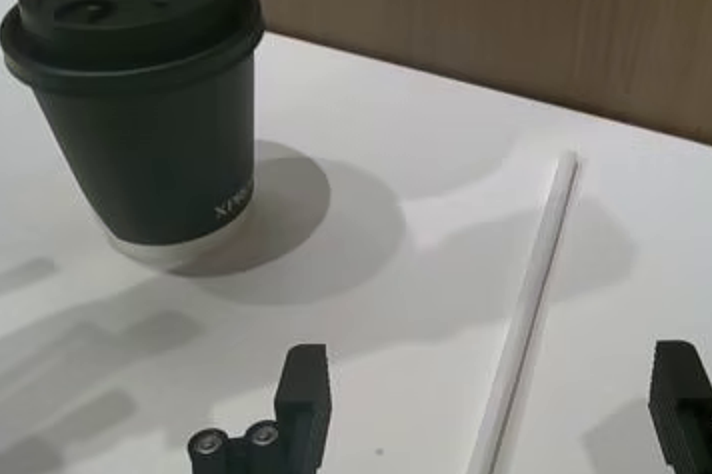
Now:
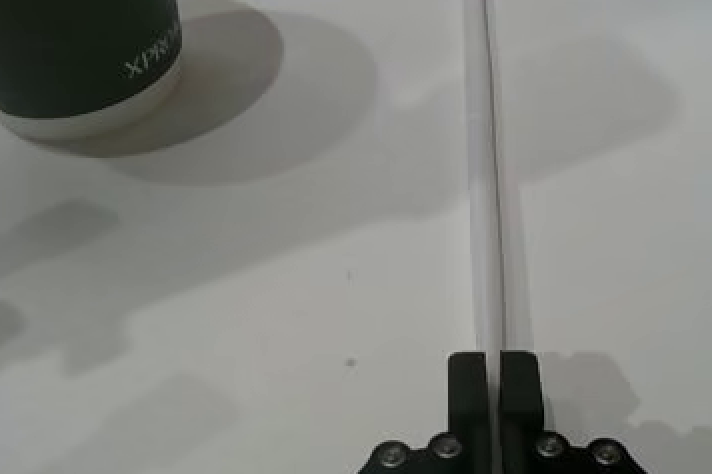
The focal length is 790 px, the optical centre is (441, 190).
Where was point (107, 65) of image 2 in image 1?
[203, 208]
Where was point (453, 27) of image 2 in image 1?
[465, 182]
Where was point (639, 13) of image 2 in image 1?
[613, 178]
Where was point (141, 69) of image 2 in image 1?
[225, 211]
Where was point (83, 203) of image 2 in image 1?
[176, 313]
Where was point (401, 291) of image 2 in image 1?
[418, 398]
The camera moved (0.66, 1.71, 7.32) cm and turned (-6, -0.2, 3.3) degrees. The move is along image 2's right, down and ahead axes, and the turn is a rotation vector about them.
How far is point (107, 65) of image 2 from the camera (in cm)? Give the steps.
Same point in image 1: (203, 208)
Lens distortion: small
With the camera's turn undone = (203, 208) rotated by (6, 0.2, -3.3) degrees = (205, 139)
Parallax in x = 205 - 107 = 98 px
Pixels from centre = 205 - 441 = -236 px
Depth = (focal length · move right - pixels from centre · move ahead) / parallax = (790 · 0.66 - (-236) · 7.32) / 98 = (521.4 - (-1727.52)) / 98 = 2248.92 / 98 = 22.9 cm
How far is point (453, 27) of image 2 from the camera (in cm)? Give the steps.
Same point in image 1: (465, 182)
Lens distortion: small
With the camera's turn undone = (465, 182) rotated by (6, 0.2, -3.3) degrees = (465, 97)
Parallax in y = 97 - 27 = 70 px
Pixels from centre = 97 - 190 = -93 px
Depth = (focal length · move down - pixels from centre · move ahead) / parallax = (790 · 1.71 - (-93) · 7.32) / 70 = (1350.9 - (-680.76)) / 70 = 2031.66 / 70 = 29.0 cm
